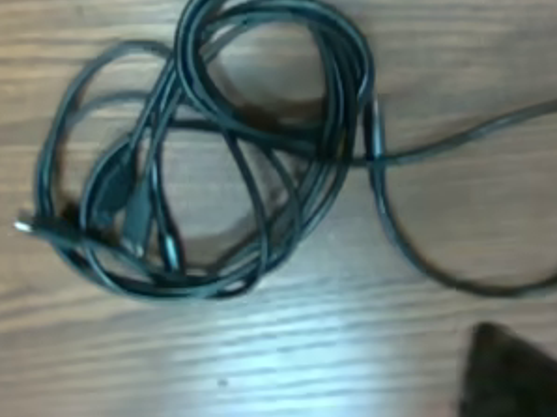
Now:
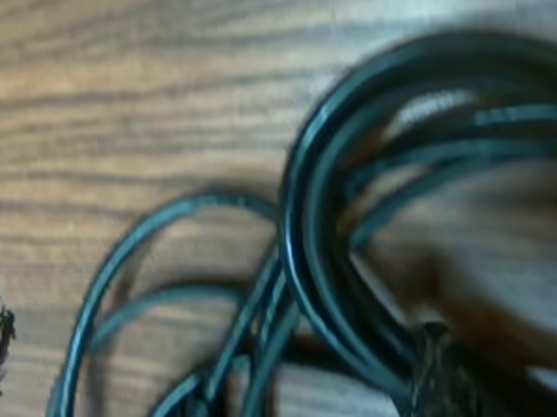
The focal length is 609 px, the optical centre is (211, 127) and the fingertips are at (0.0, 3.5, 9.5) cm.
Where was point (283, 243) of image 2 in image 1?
[176, 58]
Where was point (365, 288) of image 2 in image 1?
[211, 82]
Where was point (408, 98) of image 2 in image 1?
out of view
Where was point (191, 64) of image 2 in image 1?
out of view
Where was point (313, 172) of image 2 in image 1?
[187, 27]
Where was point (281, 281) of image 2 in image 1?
[172, 78]
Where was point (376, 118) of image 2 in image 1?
[216, 4]
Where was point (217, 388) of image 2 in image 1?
[134, 145]
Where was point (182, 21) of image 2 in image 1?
out of view
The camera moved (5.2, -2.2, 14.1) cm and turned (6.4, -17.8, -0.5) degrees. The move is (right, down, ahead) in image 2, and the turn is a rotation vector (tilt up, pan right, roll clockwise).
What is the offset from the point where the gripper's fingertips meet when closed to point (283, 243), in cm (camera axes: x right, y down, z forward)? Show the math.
In image 1: (176, 58)
Lens distortion: small
With the camera's turn undone = (176, 58) rotated by (-6.4, 17.8, 0.5) degrees = (369, 126)
Parallax in y = 126 - 243 = -117 px
Pixels from centre = 126 - 127 = -1 px
Depth = (focal length · move down - pixels from centre · move ahead) / parallax = (609 · (-2.2) - (-1) · 14.1) / (-117) = (-1339.8 - (-14.1)) / (-117) = -1325.7 / (-117) = 11.3 cm
Right of the camera = (x - centre x) · depth / focal length = (283 - 211) · 11.3 / 609 = 1.3 cm
Down from the camera = (y - centre y) · depth / focal length = (243 - 127) · 11.3 / 609 = 2.2 cm
Offset = (right, down, depth) - fingertips = (1.3, 2.2, 11.3) - (0.0, 3.5, 9.5) = (1.3, -1.3, 1.8) cm
Between the fingers? no
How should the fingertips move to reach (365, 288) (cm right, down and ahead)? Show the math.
In image 1: (211, 82)
Lens distortion: small
With the camera's turn undone = (211, 82) rotated by (-6.4, 17.8, 0.5) degrees = (407, 151)
Parallax in y = 151 - 288 = -137 px
Pixels from centre = 151 - 127 = 24 px
Depth = (focal length · move down - pixels from centre · move ahead) / parallax = (609 · (-2.2) - 24 · 14.1) / (-137) = (-1339.8 - 338.4) / (-137) = -1678.2 / (-137) = 12.2 cm
Right of the camera = (x - centre x) · depth / focal length = (365 - 211) · 12.2 / 609 = 3.1 cm
Down from the camera = (y - centre y) · depth / focal length = (288 - 127) · 12.2 / 609 = 3.2 cm
Offset = (right, down, depth) - fingertips = (3.1, 3.2, 12.2) - (0.0, 3.5, 9.5) = (3.1, -0.3, 2.7) cm
Between the fingers? no
